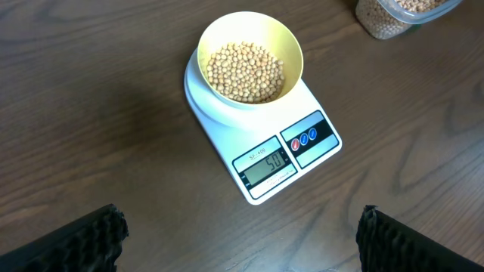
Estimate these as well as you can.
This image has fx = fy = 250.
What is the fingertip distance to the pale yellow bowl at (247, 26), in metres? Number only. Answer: 0.268
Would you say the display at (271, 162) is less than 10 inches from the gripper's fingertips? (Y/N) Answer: Y
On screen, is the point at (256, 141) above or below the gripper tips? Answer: above
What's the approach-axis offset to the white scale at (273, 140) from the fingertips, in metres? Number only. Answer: 0.208
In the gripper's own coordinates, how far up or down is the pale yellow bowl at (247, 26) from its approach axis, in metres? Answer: 0.060 up
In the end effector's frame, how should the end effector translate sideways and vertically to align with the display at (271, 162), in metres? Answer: 0.034 right; 0.093 down
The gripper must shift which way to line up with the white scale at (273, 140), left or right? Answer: right
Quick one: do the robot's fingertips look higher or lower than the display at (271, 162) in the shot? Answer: lower
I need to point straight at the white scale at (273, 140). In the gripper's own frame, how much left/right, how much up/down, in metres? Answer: 0.037 right; 0.071 down
